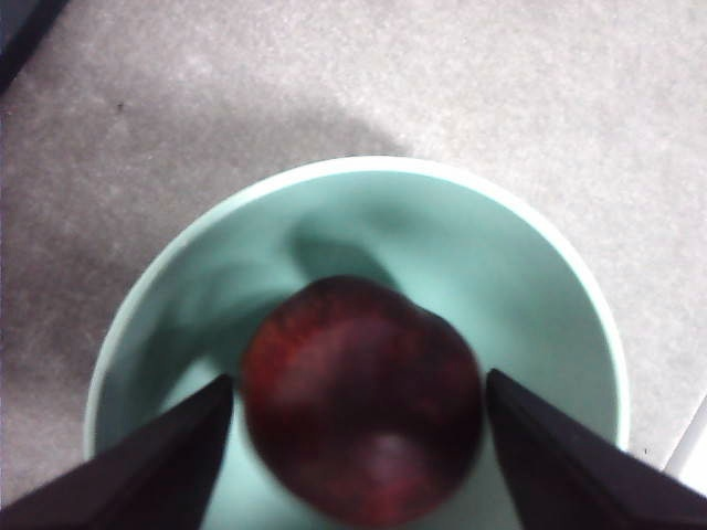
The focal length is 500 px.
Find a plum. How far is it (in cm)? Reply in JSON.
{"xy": [363, 415], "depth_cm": 9.5}
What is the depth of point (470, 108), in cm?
17.0
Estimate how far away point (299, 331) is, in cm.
10.3
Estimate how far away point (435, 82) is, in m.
0.167
